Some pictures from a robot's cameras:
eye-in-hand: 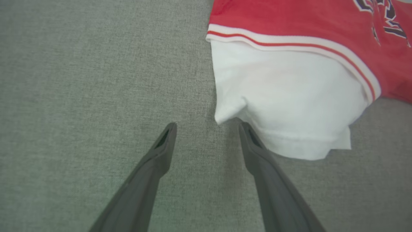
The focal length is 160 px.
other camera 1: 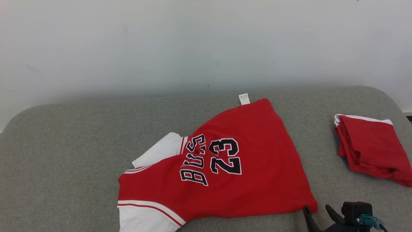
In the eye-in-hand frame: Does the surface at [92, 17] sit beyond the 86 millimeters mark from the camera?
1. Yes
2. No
1. Yes
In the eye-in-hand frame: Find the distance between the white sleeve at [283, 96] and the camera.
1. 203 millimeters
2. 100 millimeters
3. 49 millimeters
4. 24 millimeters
2. 100 millimeters
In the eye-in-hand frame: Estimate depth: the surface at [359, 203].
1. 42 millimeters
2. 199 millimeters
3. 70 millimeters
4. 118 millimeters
4. 118 millimeters
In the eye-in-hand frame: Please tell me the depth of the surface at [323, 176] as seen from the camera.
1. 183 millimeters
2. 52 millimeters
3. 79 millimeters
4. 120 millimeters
4. 120 millimeters
